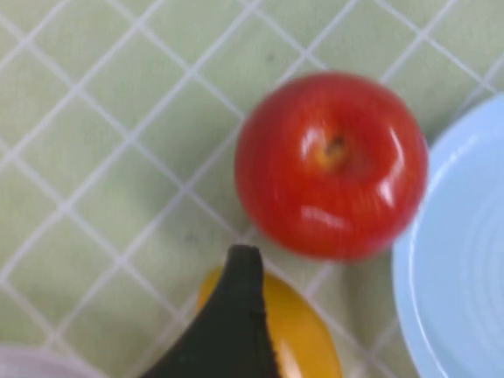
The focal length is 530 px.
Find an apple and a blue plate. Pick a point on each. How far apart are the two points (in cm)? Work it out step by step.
Apple: at (332, 163), depth ≈ 20.0 cm
Blue plate: at (448, 257), depth ≈ 25.1 cm
Offset across the image ≈ 7.8 cm
Depth offset = 25.1 - 20.0 = 5.1 cm
Total distance = sqrt(offset across the image^2 + depth offset^2) = sqrt(7.8^2 + 5.1^2) = 9.3 cm
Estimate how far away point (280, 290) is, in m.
0.223
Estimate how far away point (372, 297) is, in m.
0.255
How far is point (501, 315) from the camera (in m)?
0.246
